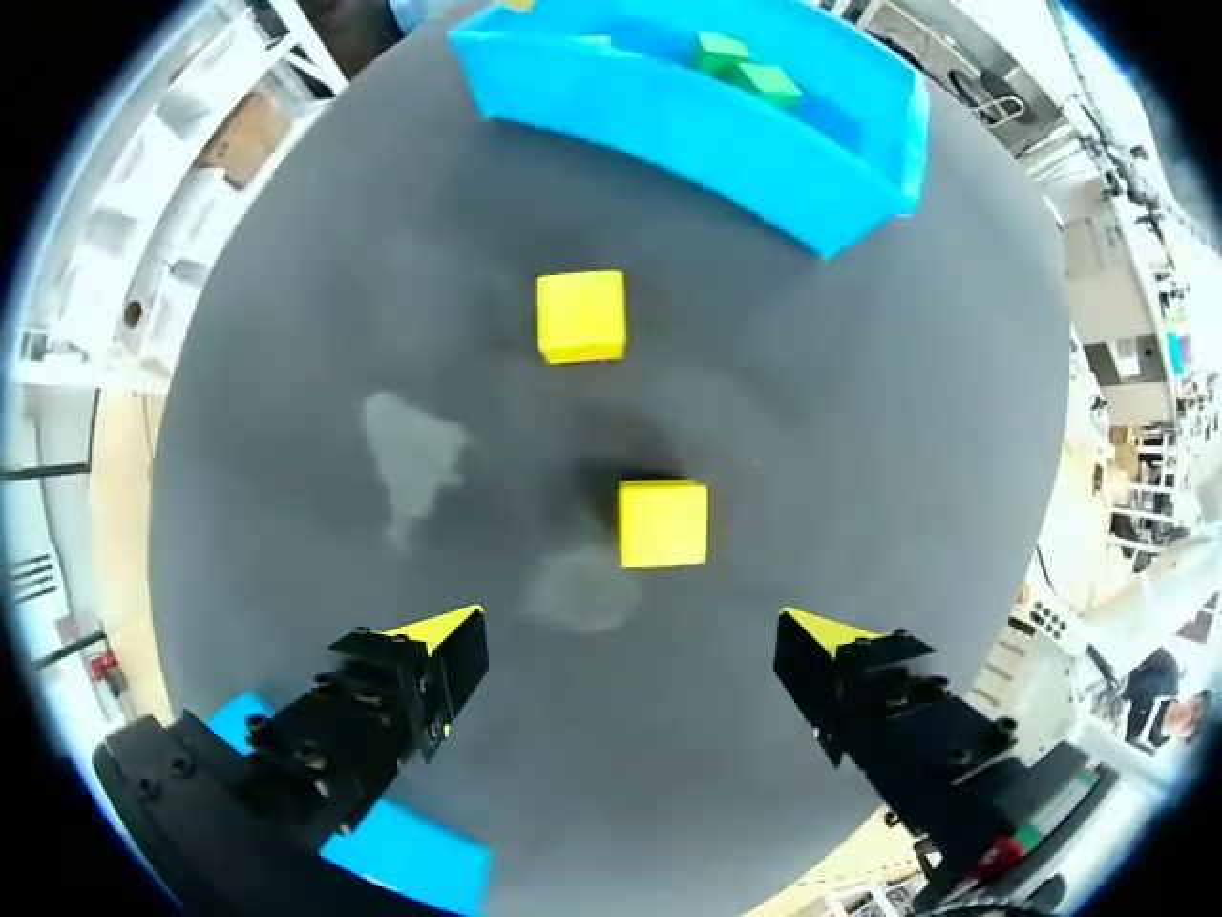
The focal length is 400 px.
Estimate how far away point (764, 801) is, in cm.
19.2
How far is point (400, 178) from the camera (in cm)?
15.9
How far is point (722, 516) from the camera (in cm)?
18.0
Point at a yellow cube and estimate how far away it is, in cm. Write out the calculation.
Location: (663, 514)
Opposite edges: (619, 523), (707, 523)
Span in pixels = 707 - 619 = 88 px
True span ~ 3.3 cm
Depth = focal length * true span / span in pixels = 400 * 3.3 / 88 = 15.0 cm
